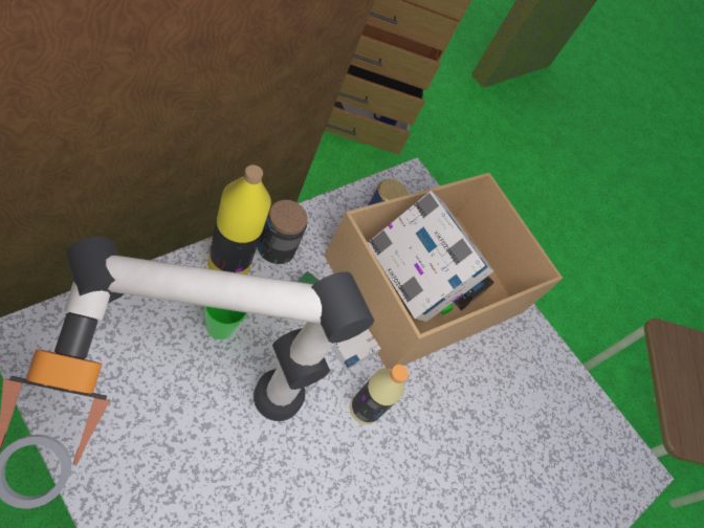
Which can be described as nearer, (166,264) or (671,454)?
(166,264)

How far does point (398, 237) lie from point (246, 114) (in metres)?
0.635

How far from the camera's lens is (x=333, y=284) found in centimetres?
89.3

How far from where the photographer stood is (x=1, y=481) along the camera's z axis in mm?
887

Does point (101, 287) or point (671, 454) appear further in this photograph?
point (671, 454)

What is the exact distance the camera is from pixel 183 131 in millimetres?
1577

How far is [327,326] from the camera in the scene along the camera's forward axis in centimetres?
88.7

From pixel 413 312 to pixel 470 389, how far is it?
9.63 inches

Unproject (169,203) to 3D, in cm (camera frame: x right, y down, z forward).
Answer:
(-52.2, -17.2, 180.8)

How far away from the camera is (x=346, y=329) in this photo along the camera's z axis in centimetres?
88.5

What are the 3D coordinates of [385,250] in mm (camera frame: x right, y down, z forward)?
(68, -27, 1299)

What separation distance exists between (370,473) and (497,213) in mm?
662

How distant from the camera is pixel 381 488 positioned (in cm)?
118.1

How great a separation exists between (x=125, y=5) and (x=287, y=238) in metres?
0.525

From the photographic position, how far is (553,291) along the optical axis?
249.9 cm

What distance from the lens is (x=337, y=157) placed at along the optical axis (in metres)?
2.519

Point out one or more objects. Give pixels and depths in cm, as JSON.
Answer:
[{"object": "jar", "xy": [282, 232], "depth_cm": 126.3}, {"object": "bottle", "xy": [239, 223], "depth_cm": 113.1}, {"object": "box", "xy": [429, 257], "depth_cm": 124.9}]
